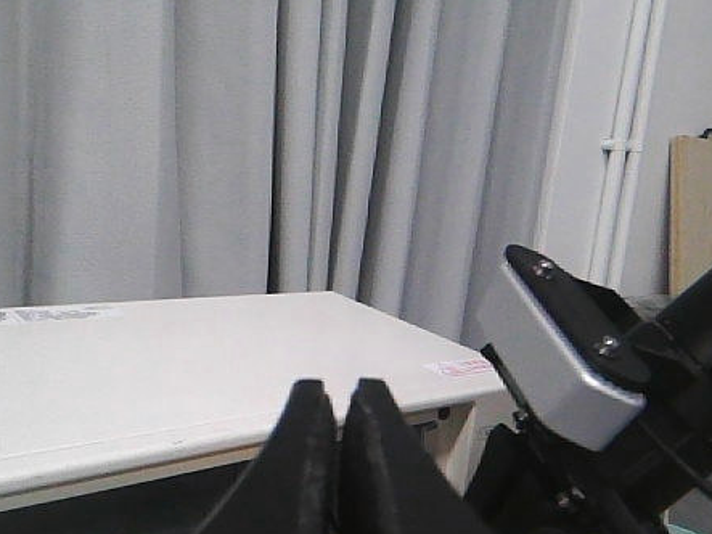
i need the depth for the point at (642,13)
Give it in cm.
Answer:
99.1cm
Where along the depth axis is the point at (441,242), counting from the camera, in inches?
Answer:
35.0in
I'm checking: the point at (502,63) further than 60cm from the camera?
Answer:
Yep
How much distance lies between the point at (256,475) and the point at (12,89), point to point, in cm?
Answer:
63.6cm
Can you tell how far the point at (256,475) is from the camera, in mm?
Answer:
86mm
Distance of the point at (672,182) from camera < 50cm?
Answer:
Nope
